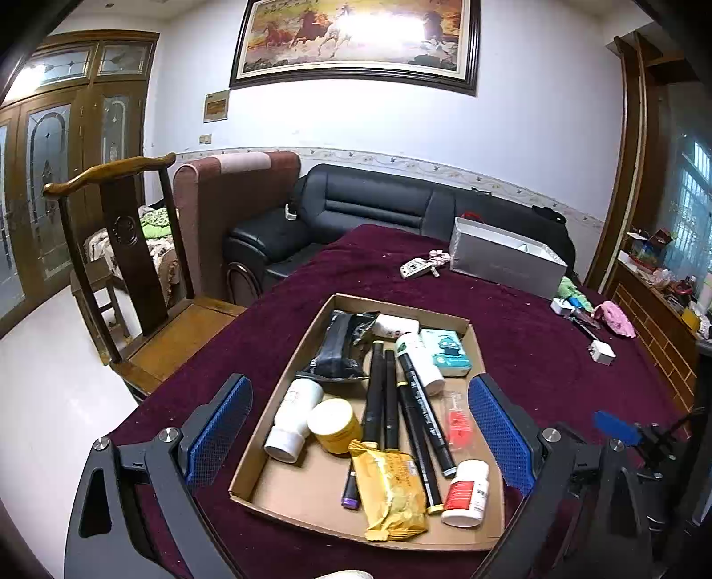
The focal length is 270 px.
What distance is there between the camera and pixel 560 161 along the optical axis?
4.209 ft

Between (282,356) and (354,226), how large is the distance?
4.380ft

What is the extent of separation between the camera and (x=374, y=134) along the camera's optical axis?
62.19 inches

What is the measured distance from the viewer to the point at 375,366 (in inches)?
11.13

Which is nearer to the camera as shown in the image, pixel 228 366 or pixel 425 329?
pixel 228 366

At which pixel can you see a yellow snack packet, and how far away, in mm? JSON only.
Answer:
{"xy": [392, 495], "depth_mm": 149}

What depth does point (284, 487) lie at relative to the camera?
177 mm

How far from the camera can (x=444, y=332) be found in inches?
14.29

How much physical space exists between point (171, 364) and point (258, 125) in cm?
192.8

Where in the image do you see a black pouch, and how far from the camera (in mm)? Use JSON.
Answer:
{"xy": [343, 348], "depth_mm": 278}

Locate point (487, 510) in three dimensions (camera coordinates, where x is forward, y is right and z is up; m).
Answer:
(0.155, 0.107, -0.171)

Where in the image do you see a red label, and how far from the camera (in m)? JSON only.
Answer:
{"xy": [466, 492], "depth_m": 0.160}

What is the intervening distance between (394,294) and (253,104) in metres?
2.096

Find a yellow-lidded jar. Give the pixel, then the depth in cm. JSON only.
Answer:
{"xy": [334, 426], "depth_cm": 19.6}

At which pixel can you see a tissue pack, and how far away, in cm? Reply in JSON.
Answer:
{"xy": [447, 352], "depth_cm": 32.1}

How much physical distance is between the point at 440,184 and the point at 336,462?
5.597 ft

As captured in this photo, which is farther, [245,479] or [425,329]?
[425,329]

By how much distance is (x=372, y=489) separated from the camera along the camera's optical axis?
159 millimetres

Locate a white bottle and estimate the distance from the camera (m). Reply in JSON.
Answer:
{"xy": [294, 419], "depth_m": 0.207}

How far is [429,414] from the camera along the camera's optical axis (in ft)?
0.775

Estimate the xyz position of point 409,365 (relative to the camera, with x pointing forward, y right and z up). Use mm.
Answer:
(279, 56, -68)

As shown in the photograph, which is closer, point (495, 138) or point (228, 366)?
point (228, 366)

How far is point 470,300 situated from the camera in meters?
0.499
